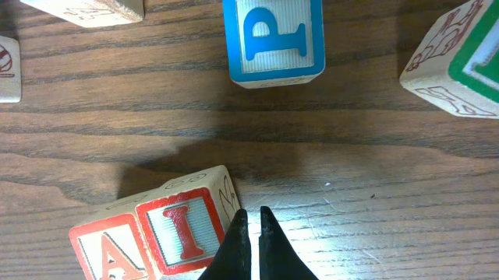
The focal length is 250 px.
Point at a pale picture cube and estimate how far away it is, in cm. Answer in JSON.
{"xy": [274, 27], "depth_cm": 7.7}
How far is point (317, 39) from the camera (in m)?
0.08
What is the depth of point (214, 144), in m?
0.12
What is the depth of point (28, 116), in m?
0.12
